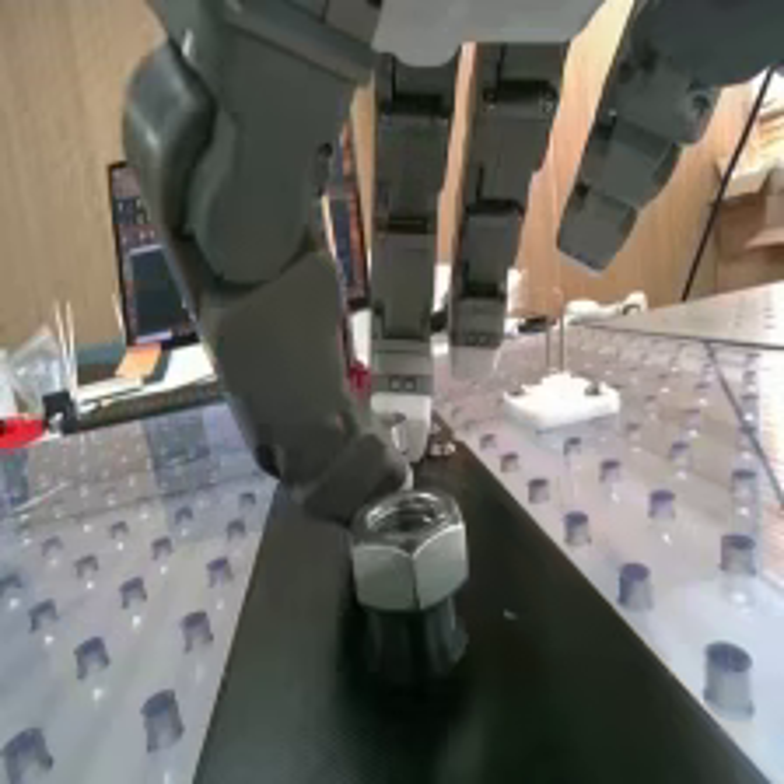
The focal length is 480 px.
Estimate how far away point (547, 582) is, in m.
0.093
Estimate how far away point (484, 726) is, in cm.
6.7
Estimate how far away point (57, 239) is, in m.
2.468
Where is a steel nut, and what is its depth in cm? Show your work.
Pixel: (411, 554)
Edges: (355, 556), (463, 546)
Size in pixels = √((463 − 355)² + (556 − 546)²) = 108 px
Physical size ≈ 1.7 cm
Depth = focal length × physical size ÷ size in pixels = 480 × 1.7 ÷ 108 = 7.6 cm
